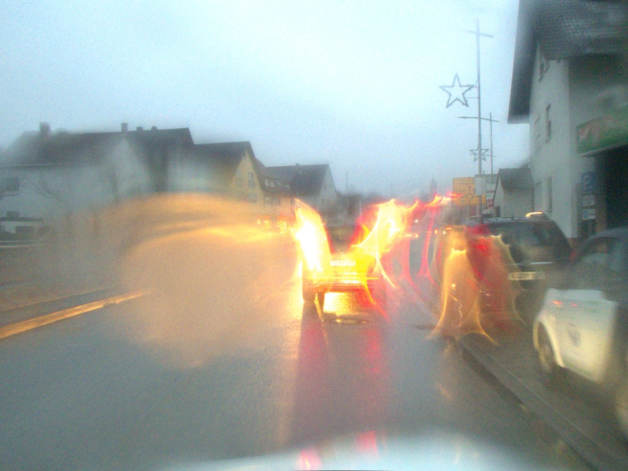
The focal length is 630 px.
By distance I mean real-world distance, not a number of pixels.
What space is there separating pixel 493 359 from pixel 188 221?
68.3m

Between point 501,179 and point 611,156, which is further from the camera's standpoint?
point 501,179

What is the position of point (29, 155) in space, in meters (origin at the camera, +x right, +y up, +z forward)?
(-24.83, 6.65, 56.27)

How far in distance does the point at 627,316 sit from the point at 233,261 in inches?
916

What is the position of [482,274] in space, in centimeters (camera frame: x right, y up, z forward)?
(244, -54, 908)

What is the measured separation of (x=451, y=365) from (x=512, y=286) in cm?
218

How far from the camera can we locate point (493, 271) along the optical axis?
9.01 m

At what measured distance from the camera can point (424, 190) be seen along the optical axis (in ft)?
117

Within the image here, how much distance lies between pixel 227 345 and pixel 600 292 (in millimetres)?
4950

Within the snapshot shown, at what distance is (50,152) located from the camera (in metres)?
56.7

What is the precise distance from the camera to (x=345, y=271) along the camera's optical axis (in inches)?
497

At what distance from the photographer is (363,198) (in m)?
12.6

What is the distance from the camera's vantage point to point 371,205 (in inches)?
498

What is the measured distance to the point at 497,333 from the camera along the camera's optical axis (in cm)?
911

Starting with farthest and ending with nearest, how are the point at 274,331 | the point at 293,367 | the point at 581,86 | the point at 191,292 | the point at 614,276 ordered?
the point at 581,86 > the point at 191,292 > the point at 274,331 > the point at 293,367 > the point at 614,276

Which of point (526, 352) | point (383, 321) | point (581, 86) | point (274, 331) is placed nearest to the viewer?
point (526, 352)

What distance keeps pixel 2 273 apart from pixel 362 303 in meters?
6.50

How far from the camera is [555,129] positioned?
24452mm

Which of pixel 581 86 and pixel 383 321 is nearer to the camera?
pixel 383 321

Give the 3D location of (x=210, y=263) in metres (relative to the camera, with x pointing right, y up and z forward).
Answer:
(-3.84, -1.00, 23.82)

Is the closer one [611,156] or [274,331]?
[274,331]

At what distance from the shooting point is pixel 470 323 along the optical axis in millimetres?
9250

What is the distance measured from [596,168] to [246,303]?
25.6 ft
